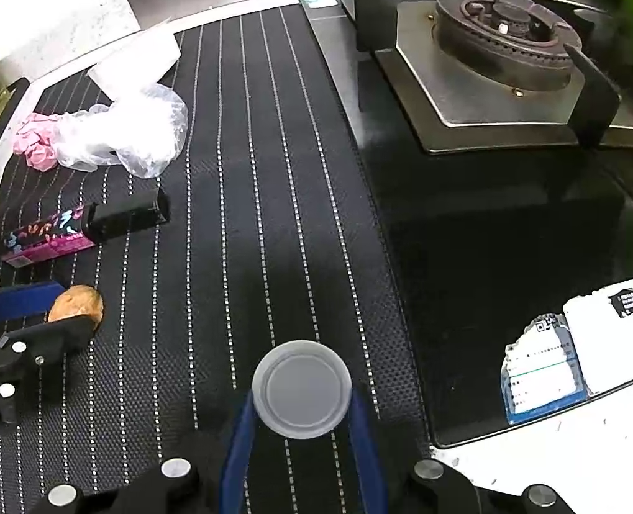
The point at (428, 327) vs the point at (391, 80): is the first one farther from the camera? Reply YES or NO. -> NO
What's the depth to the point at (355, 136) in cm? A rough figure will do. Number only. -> 22
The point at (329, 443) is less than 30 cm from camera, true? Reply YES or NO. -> YES
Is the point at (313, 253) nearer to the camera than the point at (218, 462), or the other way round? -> point at (218, 462)
